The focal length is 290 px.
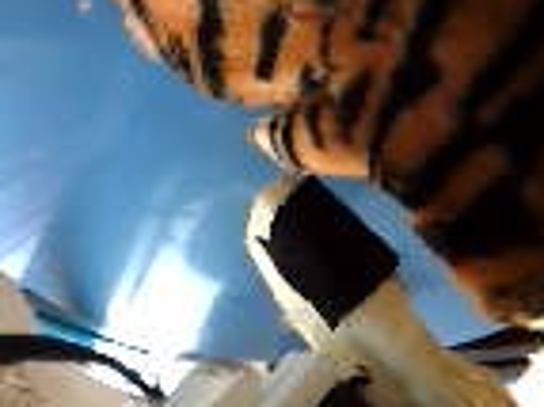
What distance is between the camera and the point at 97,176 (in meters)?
0.133

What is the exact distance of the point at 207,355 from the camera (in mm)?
185

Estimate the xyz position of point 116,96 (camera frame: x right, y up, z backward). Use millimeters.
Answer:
(-68, 50, -112)

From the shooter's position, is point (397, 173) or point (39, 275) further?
point (39, 275)

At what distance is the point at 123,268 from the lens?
0.160m

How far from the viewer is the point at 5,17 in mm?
94

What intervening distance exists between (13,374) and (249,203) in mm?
4467

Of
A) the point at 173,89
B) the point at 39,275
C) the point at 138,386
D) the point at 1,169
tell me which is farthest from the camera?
the point at 138,386

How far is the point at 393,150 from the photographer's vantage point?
0.168ft

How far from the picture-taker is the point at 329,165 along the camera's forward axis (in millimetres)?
75

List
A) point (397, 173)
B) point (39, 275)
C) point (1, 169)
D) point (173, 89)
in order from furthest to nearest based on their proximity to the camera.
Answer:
point (39, 275), point (1, 169), point (173, 89), point (397, 173)

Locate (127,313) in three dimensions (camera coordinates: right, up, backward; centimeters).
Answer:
(-9.9, -8.2, -18.1)

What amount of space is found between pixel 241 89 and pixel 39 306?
39.9 cm

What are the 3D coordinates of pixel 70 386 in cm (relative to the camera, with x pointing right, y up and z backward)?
(-176.3, -180.5, -197.4)

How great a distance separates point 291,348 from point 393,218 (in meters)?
0.098

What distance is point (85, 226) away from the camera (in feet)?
0.495

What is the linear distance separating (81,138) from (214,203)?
0.259 feet

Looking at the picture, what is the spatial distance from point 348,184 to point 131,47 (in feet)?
0.347

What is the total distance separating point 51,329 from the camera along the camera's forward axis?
0.294 m

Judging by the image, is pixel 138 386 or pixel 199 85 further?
pixel 138 386

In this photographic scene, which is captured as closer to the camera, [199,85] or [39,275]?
[199,85]

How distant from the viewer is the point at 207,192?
0.418 ft

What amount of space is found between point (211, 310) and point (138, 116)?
4.56 inches
